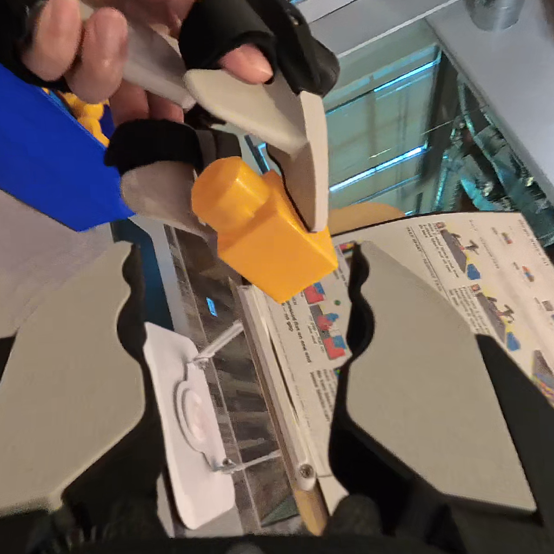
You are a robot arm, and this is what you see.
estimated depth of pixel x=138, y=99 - 207mm
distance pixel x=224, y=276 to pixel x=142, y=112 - 3896mm
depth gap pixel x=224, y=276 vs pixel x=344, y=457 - 4004mm
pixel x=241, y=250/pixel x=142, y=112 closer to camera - pixel x=241, y=250
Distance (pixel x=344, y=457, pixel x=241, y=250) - 102mm
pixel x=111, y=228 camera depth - 530mm
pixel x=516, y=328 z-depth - 515mm
